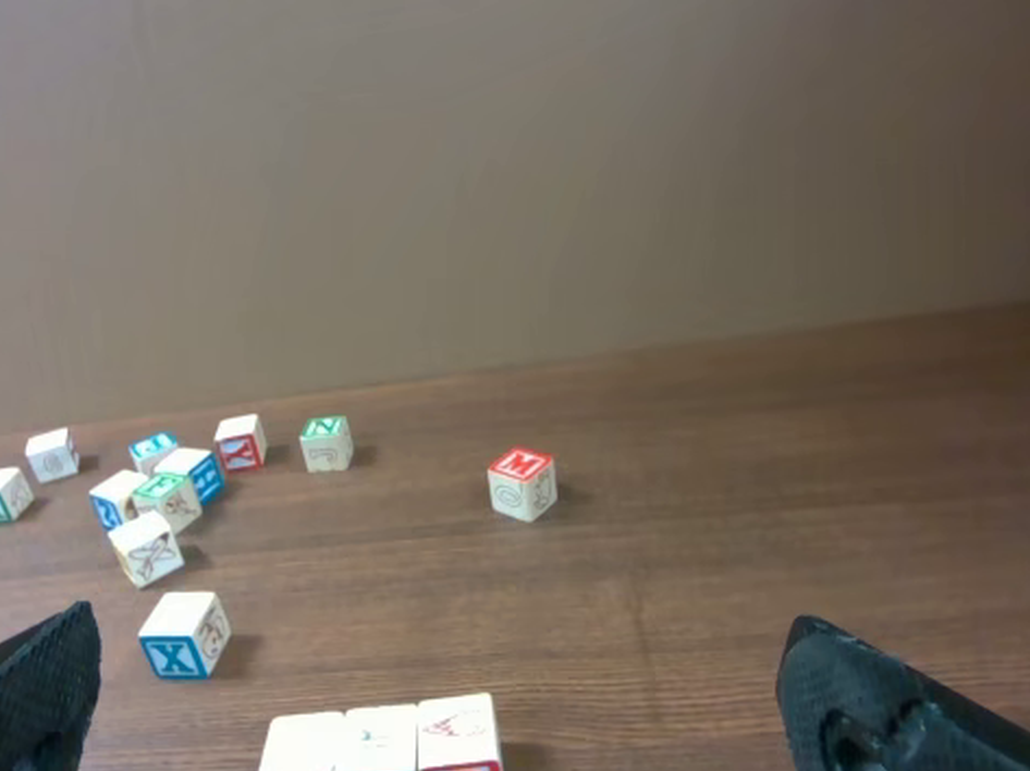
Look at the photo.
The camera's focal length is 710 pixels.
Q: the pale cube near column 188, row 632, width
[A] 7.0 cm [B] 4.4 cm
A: [B] 4.4 cm
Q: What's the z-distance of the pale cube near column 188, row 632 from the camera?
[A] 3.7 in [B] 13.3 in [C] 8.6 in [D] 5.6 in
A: [B] 13.3 in
